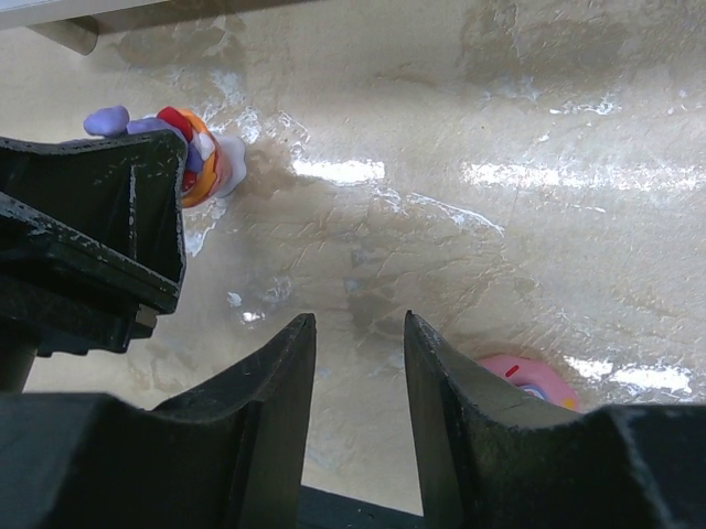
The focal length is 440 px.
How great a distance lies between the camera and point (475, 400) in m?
0.075

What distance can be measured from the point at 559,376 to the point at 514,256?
6.1 centimetres

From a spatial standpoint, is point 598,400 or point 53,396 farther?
point 598,400

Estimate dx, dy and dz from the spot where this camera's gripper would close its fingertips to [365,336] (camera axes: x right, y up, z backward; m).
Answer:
(0.004, -0.018, -0.090)

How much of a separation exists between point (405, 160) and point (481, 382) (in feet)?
0.529

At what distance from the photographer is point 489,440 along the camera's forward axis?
50 millimetres

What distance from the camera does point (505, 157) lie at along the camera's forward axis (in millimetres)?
210

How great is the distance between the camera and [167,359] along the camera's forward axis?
11.27 inches

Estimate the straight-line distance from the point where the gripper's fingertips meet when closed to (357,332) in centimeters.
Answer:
9.3

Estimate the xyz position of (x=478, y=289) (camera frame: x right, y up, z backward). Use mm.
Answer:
(58, -9, -218)

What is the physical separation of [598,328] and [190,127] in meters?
0.213

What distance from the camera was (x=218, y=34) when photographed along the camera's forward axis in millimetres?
259

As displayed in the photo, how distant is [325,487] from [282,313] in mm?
105

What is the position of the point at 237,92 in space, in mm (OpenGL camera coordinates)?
(-74, 107, -257)

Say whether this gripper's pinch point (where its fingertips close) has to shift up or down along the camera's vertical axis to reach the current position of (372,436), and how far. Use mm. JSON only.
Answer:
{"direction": "down", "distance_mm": 75}

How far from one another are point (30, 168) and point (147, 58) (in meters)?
0.191

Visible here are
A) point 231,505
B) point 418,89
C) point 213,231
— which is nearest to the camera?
point 231,505

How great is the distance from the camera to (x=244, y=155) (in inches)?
10.12

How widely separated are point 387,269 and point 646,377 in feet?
0.432

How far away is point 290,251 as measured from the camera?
25.2cm

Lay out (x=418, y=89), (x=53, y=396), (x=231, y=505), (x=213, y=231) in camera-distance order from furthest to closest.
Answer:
(x=213, y=231)
(x=418, y=89)
(x=231, y=505)
(x=53, y=396)

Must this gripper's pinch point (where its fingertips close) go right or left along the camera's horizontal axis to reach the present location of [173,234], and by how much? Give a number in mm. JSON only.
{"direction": "left", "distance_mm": 73}

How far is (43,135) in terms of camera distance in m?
0.312

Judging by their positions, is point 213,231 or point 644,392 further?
point 213,231

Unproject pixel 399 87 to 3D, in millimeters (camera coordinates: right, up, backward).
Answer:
(20, 96, -225)

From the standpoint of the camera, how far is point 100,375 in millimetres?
307

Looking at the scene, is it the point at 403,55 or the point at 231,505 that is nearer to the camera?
the point at 231,505
